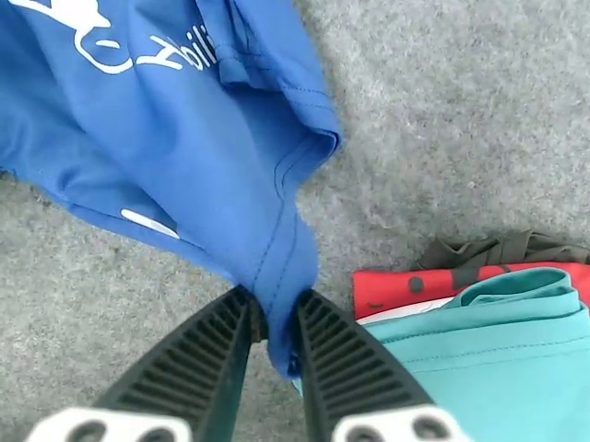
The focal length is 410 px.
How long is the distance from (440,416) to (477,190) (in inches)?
7.92

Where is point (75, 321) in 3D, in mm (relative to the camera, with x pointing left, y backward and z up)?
(123, -225, -54)

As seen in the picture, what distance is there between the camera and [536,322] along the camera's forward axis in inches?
6.88

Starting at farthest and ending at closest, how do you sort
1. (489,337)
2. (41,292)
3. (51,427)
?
(41,292), (489,337), (51,427)

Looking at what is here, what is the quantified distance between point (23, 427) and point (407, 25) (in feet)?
1.017

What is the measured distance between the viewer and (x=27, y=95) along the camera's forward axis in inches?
7.40

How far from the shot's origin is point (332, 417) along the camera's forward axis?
0.083m

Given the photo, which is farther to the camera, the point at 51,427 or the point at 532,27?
the point at 532,27

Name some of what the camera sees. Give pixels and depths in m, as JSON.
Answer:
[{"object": "red shirt", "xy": [396, 293], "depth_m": 0.231}, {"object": "teal shirt", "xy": [489, 342], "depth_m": 0.184}]

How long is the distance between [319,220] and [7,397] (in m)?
0.196

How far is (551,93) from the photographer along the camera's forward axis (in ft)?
0.831

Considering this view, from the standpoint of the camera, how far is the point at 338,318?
4.48 inches

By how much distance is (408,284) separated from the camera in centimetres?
23.0

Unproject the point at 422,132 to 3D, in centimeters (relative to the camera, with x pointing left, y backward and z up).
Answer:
(-7.0, -24.3, 5.2)

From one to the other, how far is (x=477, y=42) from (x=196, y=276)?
0.210m

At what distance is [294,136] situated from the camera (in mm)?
205

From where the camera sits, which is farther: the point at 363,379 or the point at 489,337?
the point at 489,337

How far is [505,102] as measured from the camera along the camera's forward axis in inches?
9.81
